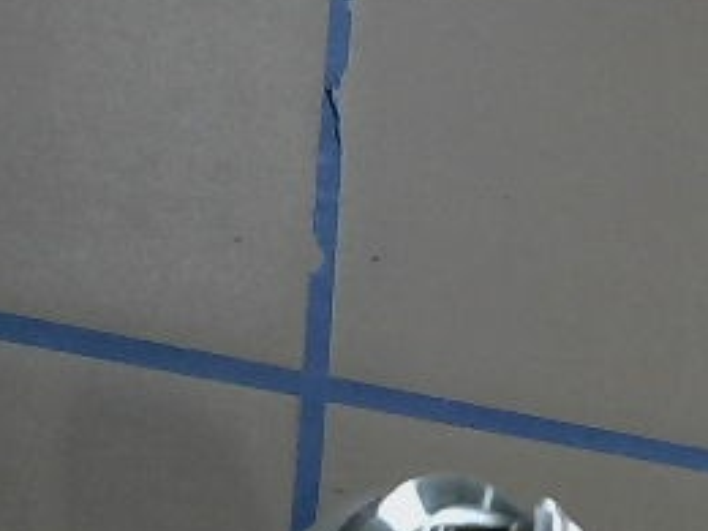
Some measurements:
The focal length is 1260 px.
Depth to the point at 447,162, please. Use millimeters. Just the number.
526
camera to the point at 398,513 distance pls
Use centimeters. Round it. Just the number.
27
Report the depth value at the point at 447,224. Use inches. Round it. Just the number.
20
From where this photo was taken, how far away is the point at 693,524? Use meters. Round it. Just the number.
0.50
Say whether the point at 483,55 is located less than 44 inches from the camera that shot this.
yes
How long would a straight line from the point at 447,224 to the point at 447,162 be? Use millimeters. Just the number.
30
